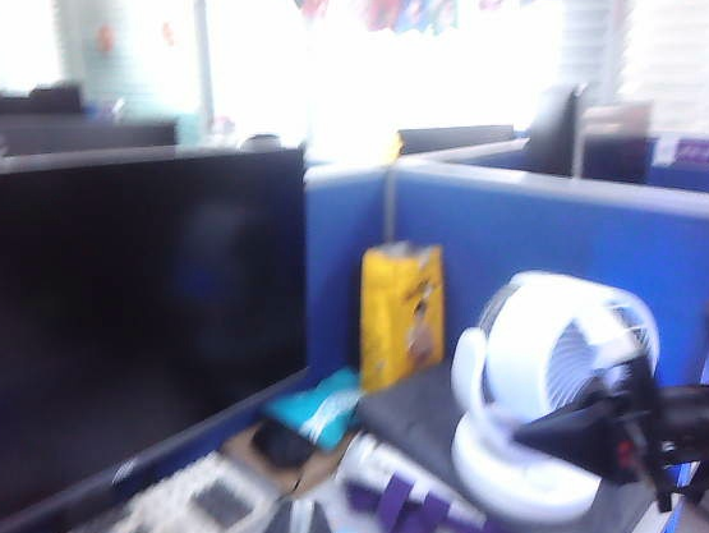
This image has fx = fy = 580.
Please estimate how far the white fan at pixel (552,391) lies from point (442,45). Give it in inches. Around 91.7 inches, point to point.
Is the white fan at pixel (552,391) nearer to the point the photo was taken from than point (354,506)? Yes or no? Yes.
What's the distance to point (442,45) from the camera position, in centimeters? The depth is 269.7 centimeters.
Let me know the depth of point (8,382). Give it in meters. Approximately 0.545 meters.
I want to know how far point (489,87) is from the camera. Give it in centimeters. The depth is 261.0 centimeters.
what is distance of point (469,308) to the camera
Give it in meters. Close to 1.090 meters.
